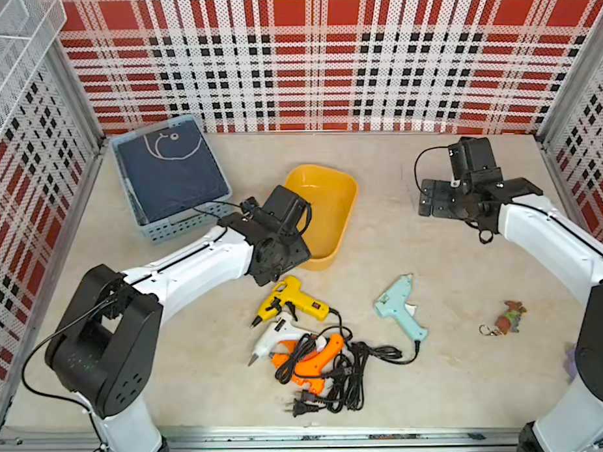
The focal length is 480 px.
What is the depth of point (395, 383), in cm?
84.5
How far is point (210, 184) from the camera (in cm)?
105.7
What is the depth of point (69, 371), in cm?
47.7
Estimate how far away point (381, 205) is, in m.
1.118
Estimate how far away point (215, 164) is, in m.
1.075
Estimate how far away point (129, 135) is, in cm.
114.9
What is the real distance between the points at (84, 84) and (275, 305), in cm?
71.0
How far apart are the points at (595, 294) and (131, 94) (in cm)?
106.7
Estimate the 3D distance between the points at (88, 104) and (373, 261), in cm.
80.4
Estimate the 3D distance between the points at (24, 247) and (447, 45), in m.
1.009
